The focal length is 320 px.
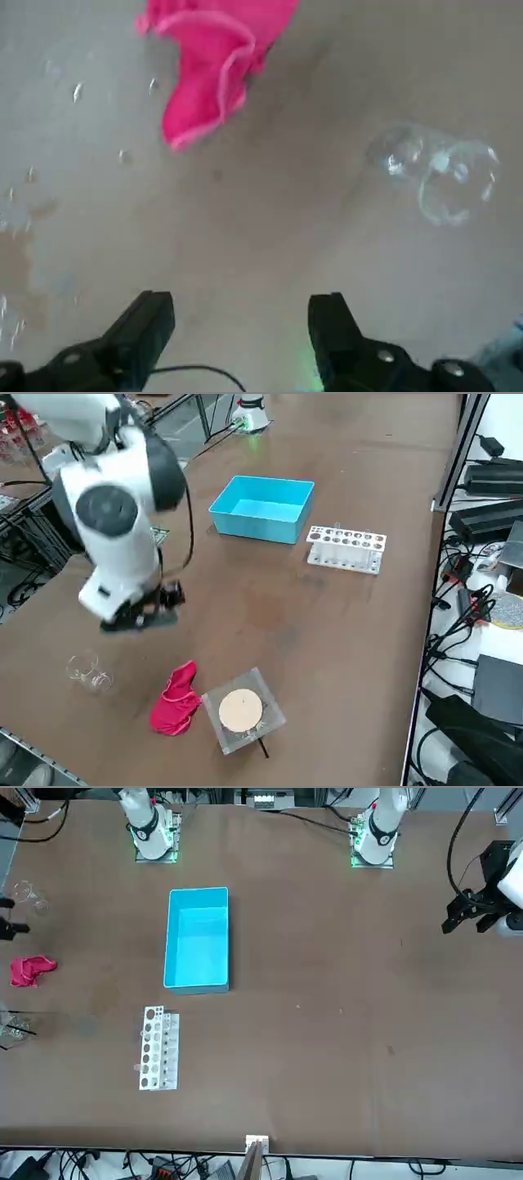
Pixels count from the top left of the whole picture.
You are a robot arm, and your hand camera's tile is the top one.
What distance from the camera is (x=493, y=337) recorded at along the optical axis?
0.595 metres

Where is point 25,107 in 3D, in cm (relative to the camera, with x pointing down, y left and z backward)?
(-7.8, 20.2, -26.6)

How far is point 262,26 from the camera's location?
0.795ft

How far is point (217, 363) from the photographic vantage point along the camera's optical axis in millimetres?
465

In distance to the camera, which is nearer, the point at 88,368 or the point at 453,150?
the point at 88,368

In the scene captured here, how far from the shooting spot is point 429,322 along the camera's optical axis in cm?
52.7

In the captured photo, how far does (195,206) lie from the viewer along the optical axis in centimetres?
34.0

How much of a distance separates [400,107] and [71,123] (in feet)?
1.062

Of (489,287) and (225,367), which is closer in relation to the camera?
(225,367)

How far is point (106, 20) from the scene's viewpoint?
250 millimetres

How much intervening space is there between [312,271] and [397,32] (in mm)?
289

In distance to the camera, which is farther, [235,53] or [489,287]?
[489,287]

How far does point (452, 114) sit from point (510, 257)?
29.3 centimetres

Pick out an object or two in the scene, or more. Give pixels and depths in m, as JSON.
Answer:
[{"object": "untouched rag", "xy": [216, 61], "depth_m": 0.245}]

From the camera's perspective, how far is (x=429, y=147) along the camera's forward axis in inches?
14.45

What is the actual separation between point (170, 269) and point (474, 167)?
0.395 metres

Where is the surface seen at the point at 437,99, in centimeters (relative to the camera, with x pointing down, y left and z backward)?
(-10.9, -18.8, -34.0)

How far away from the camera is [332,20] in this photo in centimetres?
28.3
